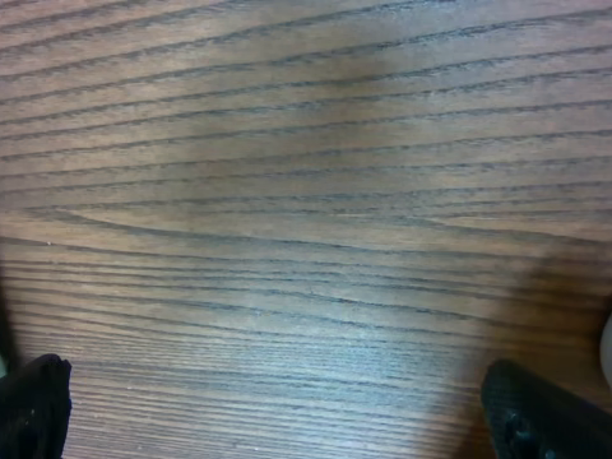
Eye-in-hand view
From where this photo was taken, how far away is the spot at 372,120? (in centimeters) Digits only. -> 13.7
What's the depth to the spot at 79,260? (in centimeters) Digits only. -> 16.6
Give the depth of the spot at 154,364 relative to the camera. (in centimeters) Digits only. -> 18.2
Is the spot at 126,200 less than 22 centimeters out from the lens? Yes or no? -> yes
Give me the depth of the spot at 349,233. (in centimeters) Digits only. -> 15.2
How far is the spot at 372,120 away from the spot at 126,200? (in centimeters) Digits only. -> 9.5
